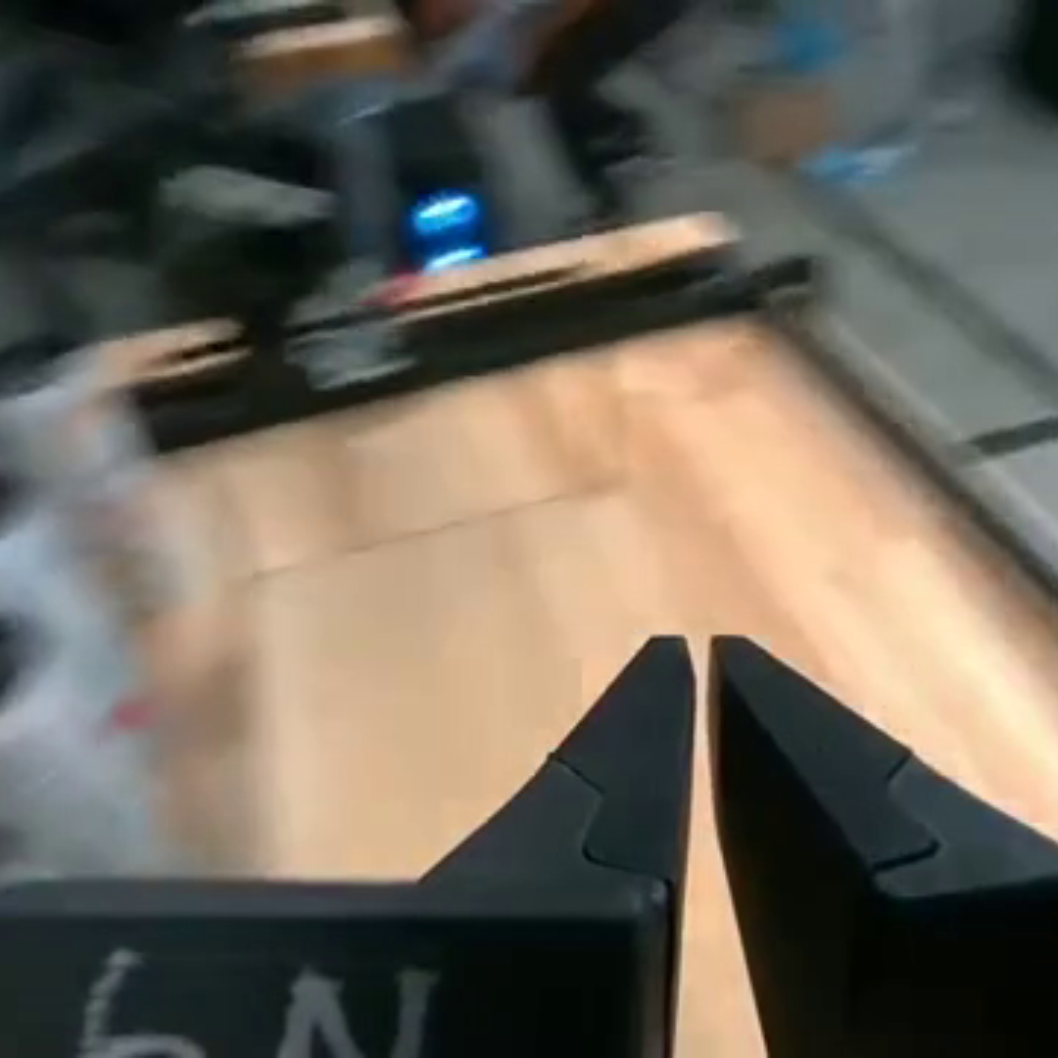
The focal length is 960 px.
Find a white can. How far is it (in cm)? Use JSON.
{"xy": [63, 427], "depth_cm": 46.5}
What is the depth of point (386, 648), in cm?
46.1
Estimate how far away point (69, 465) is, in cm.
47.5
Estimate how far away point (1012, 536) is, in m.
0.532
